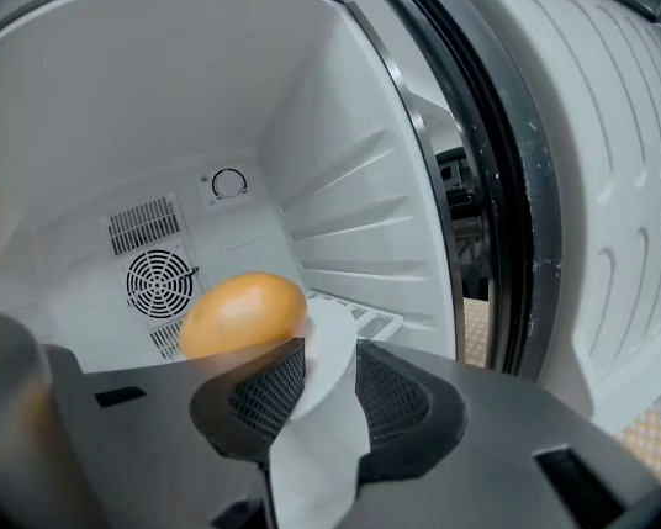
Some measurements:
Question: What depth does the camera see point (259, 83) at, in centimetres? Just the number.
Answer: 10.5

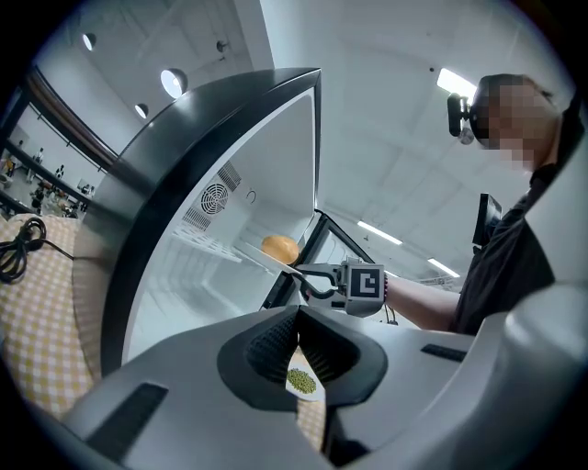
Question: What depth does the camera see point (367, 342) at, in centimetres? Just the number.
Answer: 5.3

